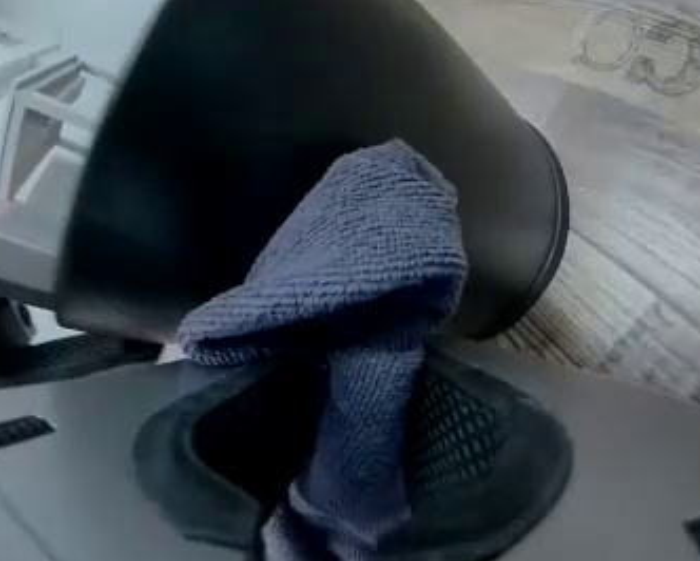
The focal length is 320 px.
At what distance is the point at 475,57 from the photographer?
259 millimetres

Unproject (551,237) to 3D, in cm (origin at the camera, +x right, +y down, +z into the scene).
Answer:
(13.8, -2.3, 19.8)

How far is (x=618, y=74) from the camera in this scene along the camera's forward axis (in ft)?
0.530

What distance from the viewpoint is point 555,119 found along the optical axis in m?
0.204

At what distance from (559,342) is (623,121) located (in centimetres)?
16.3

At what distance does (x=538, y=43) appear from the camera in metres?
0.207

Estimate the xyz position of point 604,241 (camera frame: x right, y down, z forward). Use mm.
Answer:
(170, -15, 182)

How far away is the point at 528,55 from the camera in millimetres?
217

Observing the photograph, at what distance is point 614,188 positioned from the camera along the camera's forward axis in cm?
17.5

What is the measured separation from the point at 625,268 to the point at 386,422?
18.9cm

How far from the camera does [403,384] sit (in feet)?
0.283

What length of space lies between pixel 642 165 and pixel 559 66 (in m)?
0.113

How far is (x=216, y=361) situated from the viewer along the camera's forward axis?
0.082 meters

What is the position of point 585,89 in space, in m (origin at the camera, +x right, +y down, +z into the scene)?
(0.189, -0.136, 0.184)

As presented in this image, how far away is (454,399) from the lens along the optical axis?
76mm

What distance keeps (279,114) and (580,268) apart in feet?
0.711
